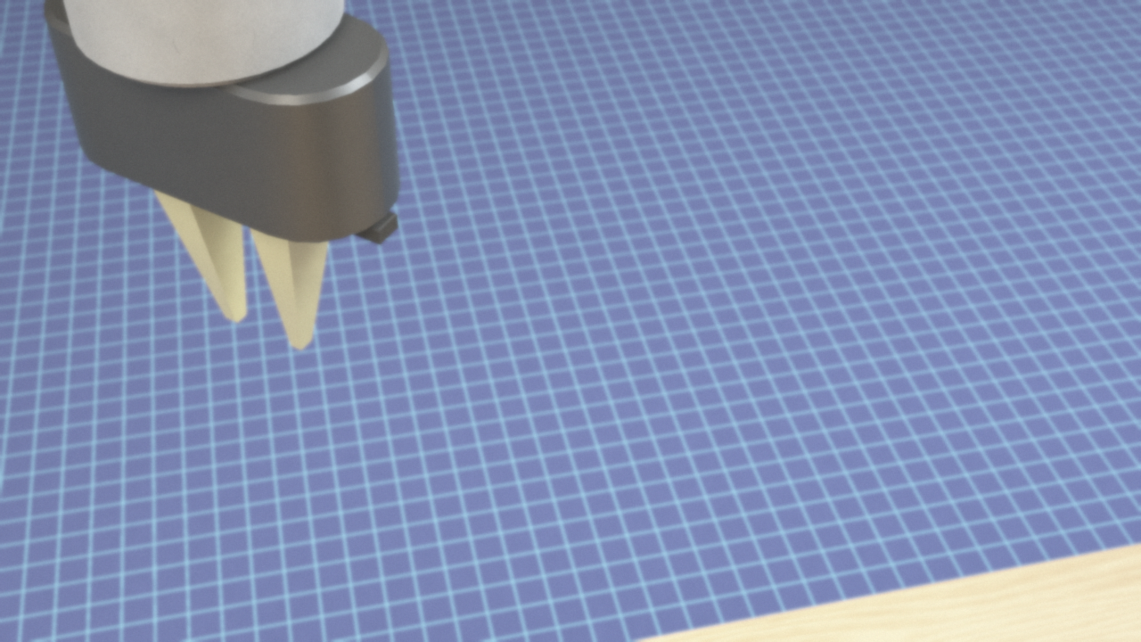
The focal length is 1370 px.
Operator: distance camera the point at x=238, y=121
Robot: The point at x=238, y=121 lies at roughly 0.36 m from the camera.
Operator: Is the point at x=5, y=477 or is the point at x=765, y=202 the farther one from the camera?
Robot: Between the point at x=5, y=477 and the point at x=765, y=202, the one lying at greater depth is the point at x=765, y=202.
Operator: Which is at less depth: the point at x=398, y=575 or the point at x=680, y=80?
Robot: Of the point at x=398, y=575 and the point at x=680, y=80, the shallower in depth is the point at x=398, y=575.
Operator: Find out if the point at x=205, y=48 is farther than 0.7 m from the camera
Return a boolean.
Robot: False
